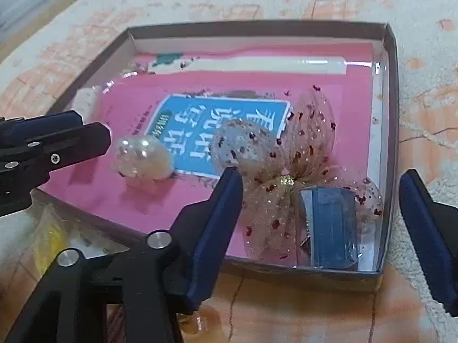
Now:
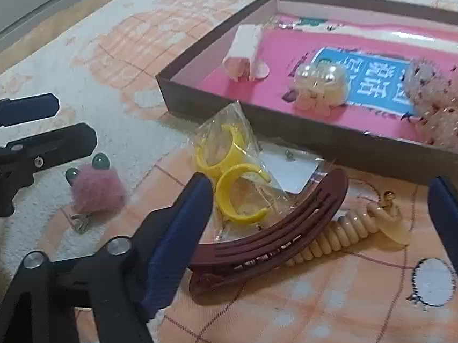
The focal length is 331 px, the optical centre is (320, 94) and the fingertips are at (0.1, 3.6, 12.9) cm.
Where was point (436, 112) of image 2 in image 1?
[256, 189]
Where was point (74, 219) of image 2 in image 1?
out of view
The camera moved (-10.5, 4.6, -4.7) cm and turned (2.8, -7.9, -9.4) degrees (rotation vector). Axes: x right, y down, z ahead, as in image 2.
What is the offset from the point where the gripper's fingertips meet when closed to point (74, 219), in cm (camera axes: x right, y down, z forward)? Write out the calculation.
In image 1: out of view, so can't triangulate
Depth by eye ≈ 17.1 cm
Right of the camera ≈ -17.2 cm
Down from the camera ≈ 8.8 cm
From the fingertips = (right, down, depth) − fingertips = (-17.2, 8.8, 17.1) − (0.1, 3.6, 12.9) = (-17.3, 5.2, 4.2) cm
Would the fingertips close on that exact spot? no
